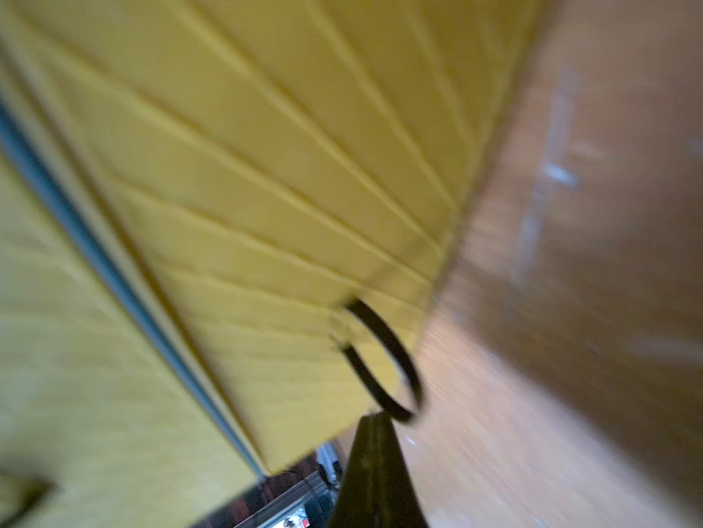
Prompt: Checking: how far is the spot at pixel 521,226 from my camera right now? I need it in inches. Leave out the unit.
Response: 2.6

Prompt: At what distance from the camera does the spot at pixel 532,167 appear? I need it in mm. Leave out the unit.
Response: 61

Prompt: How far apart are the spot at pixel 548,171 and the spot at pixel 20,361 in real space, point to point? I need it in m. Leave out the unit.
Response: 0.097

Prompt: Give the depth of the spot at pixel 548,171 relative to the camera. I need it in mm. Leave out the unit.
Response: 58

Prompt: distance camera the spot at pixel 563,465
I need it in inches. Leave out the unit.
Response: 3.1

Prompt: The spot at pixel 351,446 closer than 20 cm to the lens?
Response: Yep

